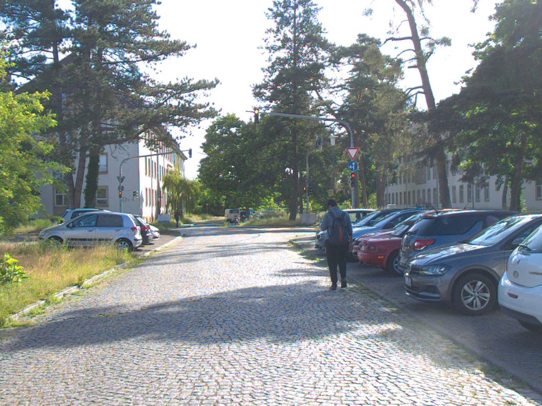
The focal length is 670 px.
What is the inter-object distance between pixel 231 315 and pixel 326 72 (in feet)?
187

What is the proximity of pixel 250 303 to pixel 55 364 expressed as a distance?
175 inches

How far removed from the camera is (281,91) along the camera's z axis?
6650cm

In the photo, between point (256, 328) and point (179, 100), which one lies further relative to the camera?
point (179, 100)

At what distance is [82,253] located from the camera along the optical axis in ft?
65.8

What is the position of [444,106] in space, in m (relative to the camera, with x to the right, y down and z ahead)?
(6.94, -3.69, 27.28)

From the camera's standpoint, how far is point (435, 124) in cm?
2577

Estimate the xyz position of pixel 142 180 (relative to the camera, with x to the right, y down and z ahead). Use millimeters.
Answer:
(-14400, -2371, 74654)

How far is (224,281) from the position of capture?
1425 cm

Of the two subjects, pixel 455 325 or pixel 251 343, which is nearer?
pixel 251 343

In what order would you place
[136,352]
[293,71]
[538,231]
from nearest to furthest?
[136,352] < [538,231] < [293,71]

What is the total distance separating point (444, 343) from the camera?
8.06m

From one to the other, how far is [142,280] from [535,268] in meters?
9.75

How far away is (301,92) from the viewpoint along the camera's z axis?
213 ft

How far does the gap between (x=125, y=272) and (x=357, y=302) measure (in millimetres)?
8383

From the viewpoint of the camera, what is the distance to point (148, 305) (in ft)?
36.4

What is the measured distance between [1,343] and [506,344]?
6.08 meters

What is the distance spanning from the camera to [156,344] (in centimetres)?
752

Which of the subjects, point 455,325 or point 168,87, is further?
point 168,87

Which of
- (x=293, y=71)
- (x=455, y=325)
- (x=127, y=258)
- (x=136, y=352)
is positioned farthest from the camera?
(x=293, y=71)

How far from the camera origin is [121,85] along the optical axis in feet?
138

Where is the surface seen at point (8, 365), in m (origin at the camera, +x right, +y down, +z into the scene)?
(-2.70, 1.60, 6.80)

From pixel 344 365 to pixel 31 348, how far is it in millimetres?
3576
